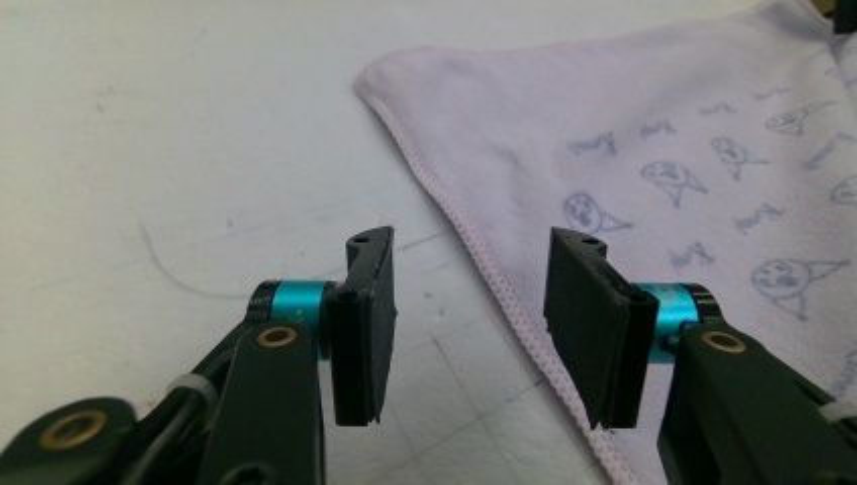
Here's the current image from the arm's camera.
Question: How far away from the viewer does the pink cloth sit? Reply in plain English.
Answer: The pink cloth sits about 20 cm away.

